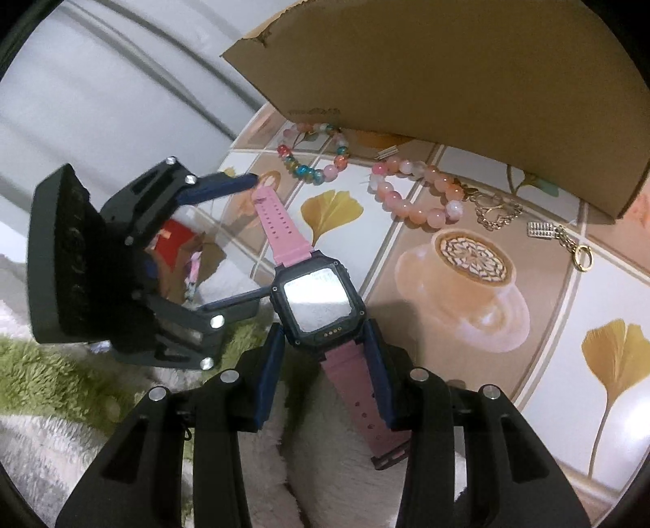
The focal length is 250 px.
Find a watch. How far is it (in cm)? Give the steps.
Pixel: (319, 307)
Edges: (290, 342), (365, 308)
Span in pixels = √((365 − 290)² + (342 − 308)²) = 82 px
True span ≈ 3.7 cm
Depth = focal length × true span ÷ span in pixels = 250 × 3.7 ÷ 82 = 11.3 cm
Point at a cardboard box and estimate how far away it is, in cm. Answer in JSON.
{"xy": [364, 68], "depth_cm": 10.6}
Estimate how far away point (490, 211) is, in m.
0.092
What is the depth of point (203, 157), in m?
1.161
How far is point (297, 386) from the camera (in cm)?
12.2
